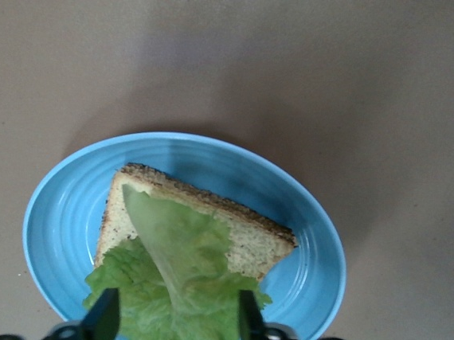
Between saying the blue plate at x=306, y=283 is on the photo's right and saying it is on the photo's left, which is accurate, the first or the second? The first.
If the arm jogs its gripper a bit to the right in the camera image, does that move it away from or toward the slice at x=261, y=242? Toward.
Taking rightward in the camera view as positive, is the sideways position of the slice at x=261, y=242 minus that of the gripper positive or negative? Positive.
